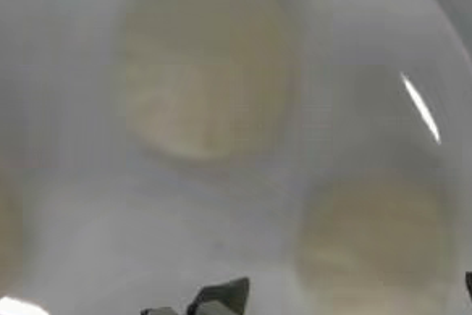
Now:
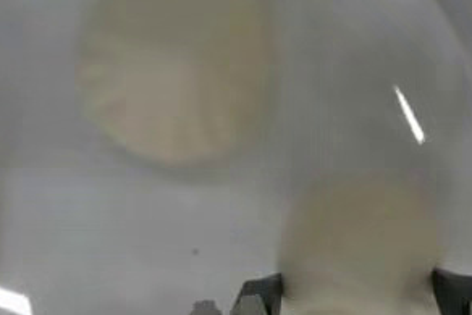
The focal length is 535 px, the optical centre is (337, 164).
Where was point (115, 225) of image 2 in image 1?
[148, 217]
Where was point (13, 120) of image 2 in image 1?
[57, 120]
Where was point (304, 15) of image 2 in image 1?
[319, 23]
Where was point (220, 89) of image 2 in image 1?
[243, 92]
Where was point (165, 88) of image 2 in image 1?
[193, 90]
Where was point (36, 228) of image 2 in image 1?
[76, 220]
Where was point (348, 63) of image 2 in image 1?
[359, 67]
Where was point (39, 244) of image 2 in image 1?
[79, 235]
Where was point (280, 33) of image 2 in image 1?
[297, 40]
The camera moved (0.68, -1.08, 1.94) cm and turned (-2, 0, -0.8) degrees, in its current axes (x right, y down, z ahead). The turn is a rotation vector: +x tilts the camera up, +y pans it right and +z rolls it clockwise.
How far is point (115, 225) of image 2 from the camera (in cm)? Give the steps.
In image 1: (148, 217)
Lens distortion: small
With the camera's turn undone = (148, 217) rotated by (2, 0, 0.8) degrees = (148, 196)
Parallax in x = 148 − 115 = 33 px
Pixels from centre = 148 − 337 = -189 px
Depth = (focal length × move right − pixels from centre × move ahead) / parallax = (535 × 0.68 − (-189) × 1.94) / 33 = (363.8 − (-366.66)) / 33 = 730.46 / 33 = 22.1 cm
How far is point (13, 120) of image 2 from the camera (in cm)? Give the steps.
In image 1: (57, 120)
Lens distortion: small
With the camera's turn undone = (57, 120) rotated by (2, 0, 0.8) degrees = (57, 97)
Parallax in x = 57 − 13 = 44 px
Pixels from centre = 57 − 337 = -280 px
Depth = (focal length × move right − pixels from centre × move ahead) / parallax = (535 × 0.68 − (-280) × 1.94) / 44 = (363.8 − (-543.2)) / 44 = 907 / 44 = 20.6 cm
